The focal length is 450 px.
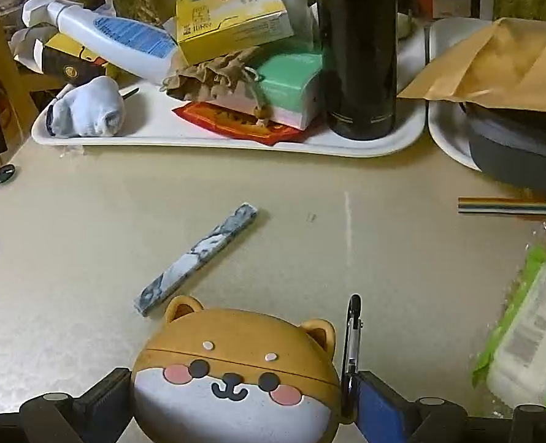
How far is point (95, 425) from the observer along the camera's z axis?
0.320 ft

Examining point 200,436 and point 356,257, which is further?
point 356,257

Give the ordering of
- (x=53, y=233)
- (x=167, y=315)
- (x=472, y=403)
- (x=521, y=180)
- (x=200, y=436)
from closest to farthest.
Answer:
1. (x=200, y=436)
2. (x=167, y=315)
3. (x=472, y=403)
4. (x=521, y=180)
5. (x=53, y=233)

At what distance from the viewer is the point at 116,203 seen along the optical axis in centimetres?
39.4

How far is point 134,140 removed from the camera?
1.395 feet

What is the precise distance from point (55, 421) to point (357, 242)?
0.899ft

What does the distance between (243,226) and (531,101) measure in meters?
0.221

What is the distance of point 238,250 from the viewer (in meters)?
0.339

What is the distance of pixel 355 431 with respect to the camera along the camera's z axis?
0.239m

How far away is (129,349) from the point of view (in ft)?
0.967

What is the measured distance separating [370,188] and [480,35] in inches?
6.02

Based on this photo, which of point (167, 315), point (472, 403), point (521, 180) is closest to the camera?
point (167, 315)

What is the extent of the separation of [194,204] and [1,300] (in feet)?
0.615

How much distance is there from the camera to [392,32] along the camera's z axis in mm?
329

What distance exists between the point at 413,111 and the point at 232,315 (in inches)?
12.83

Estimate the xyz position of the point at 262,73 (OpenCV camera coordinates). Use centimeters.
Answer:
(-0.8, -12.7, 38.2)

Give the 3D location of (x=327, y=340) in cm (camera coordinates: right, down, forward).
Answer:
(1.7, 3.7, 14.0)

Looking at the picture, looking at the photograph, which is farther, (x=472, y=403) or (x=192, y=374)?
(x=472, y=403)

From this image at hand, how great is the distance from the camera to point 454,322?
27.5 cm

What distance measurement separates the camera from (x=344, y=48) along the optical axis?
13.53 inches

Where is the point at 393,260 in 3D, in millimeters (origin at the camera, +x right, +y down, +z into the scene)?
(85, 26, 315)

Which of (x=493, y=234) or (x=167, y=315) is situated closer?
(x=167, y=315)

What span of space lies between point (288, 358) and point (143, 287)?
22.7 centimetres
